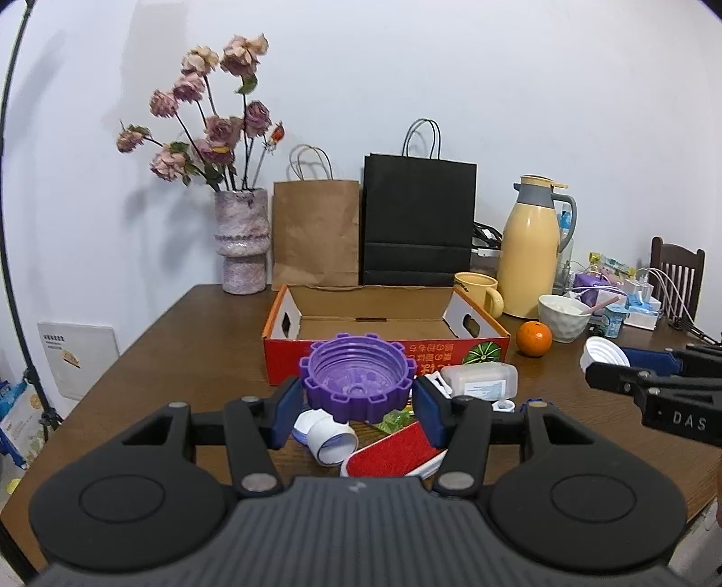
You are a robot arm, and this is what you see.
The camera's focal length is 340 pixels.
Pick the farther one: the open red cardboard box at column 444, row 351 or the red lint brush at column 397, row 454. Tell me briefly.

The open red cardboard box is the farther one.

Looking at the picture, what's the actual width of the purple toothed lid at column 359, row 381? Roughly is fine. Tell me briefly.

0.05 metres or so.

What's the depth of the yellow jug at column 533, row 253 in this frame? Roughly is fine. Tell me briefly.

About 0.65 metres from the camera.

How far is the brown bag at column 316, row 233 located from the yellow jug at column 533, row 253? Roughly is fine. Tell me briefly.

It's about 0.49 metres.

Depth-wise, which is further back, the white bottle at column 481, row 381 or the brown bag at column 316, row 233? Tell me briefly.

The brown bag lies farther out.

